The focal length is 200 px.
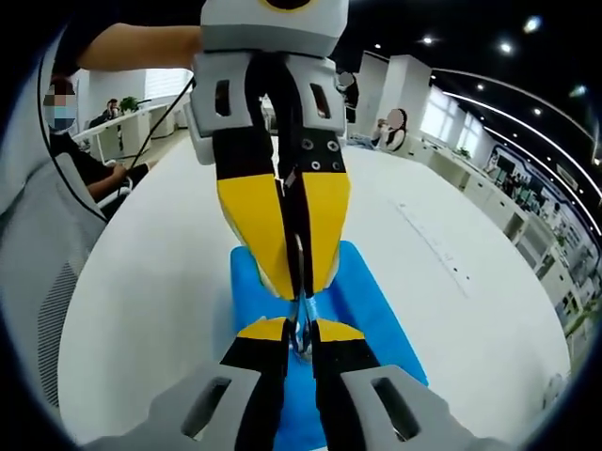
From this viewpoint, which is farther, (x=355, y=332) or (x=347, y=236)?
(x=347, y=236)

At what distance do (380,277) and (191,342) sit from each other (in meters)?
0.231

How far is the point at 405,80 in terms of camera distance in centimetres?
282.6

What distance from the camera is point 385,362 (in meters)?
0.135

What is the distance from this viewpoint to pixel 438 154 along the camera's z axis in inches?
94.42

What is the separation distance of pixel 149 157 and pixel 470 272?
3486 mm

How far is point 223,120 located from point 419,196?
22.89 inches

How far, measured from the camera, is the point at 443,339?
6.75 inches

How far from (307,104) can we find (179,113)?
187.78 inches

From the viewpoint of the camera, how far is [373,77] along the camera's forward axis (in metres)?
3.397

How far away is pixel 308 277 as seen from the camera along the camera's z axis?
0.243ft

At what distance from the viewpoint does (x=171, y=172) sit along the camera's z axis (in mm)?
371

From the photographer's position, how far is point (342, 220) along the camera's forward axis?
0.251 ft

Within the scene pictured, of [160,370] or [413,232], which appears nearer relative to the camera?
[160,370]

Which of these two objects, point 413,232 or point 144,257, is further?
point 413,232

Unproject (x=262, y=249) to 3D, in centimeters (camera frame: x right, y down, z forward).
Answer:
(-1.4, 0.7, 6.6)

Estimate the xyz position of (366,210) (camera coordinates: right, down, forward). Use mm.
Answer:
(122, -37, 372)
